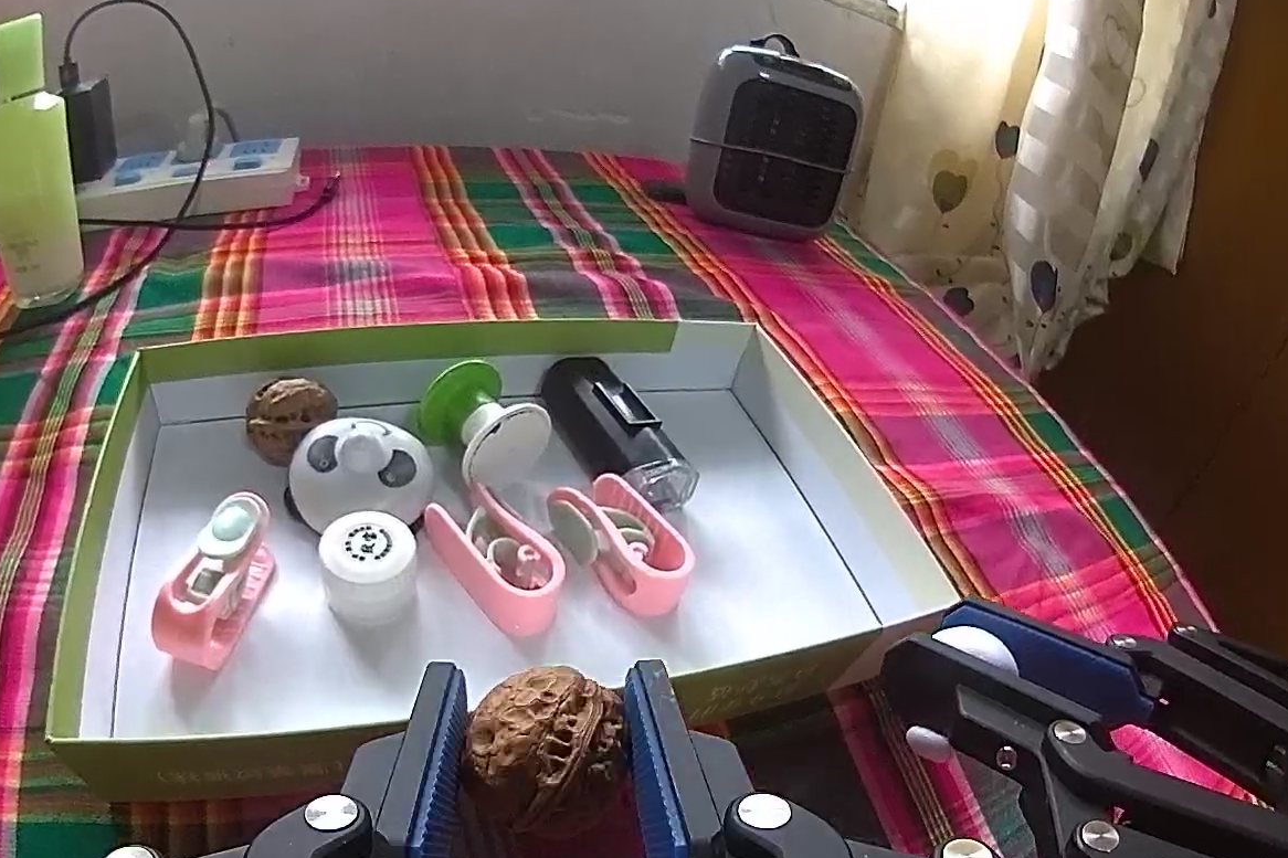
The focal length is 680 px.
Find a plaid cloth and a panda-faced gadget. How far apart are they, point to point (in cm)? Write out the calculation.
Plaid cloth: pixel (875, 334), depth ≈ 36.3 cm
Panda-faced gadget: pixel (358, 465), depth ≈ 19.5 cm
Offset in the image plane ≈ 26.8 cm
Depth offset = 36.3 − 19.5 = 16.8 cm
Straight-line distance = √(offset in the image plane² + depth offset²) = √(26.8² + 16.8²) = 31.6 cm
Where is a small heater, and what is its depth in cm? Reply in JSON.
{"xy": [770, 139], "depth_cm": 38.3}
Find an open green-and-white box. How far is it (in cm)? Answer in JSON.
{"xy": [305, 685], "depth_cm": 16.7}
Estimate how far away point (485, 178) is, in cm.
43.7
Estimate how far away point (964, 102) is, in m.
0.518
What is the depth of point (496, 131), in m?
0.554
